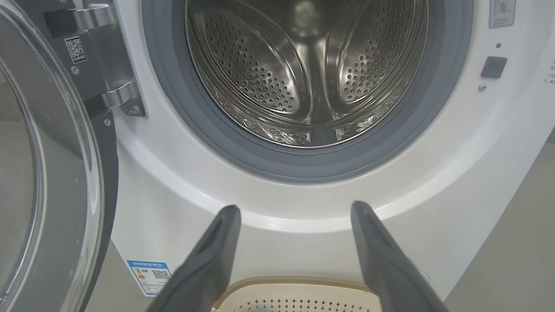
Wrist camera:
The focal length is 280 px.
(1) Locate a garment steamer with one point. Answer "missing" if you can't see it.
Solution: missing
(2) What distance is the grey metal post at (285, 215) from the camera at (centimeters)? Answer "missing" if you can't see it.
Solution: missing
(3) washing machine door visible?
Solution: yep
